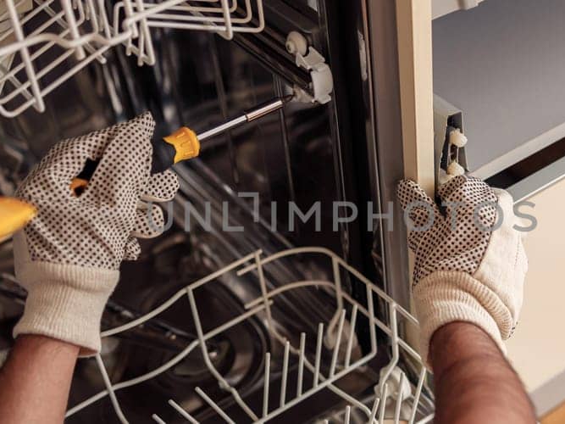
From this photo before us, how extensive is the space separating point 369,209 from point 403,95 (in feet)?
0.48

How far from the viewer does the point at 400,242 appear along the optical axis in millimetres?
831

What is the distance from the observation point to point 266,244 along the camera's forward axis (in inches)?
41.1

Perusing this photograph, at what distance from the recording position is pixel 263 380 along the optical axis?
93cm

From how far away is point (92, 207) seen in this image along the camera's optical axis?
2.36ft

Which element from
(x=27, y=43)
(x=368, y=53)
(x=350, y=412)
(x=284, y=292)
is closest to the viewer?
(x=27, y=43)

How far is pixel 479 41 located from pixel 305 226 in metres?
0.25

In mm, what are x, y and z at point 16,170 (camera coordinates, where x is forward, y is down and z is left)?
(1112, -46, 296)

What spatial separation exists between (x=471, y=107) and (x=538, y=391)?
18.0 inches

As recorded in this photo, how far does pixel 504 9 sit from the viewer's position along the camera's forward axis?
965mm

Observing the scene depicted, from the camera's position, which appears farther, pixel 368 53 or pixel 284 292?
pixel 284 292

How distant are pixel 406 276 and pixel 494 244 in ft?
0.43

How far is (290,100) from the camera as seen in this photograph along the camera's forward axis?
0.73 meters

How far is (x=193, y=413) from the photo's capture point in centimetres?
92

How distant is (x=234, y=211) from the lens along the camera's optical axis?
3.48 feet

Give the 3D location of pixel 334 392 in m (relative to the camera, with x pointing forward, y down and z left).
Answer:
(0.90, 0.17, -0.05)

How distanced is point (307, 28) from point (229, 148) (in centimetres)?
31

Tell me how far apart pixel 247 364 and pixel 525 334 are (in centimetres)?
29

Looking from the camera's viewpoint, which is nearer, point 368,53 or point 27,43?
point 27,43

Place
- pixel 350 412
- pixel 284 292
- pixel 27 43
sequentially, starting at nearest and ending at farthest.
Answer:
pixel 27 43 → pixel 350 412 → pixel 284 292

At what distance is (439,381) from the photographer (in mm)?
690

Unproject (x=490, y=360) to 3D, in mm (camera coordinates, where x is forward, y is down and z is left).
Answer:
(679, 104, -146)
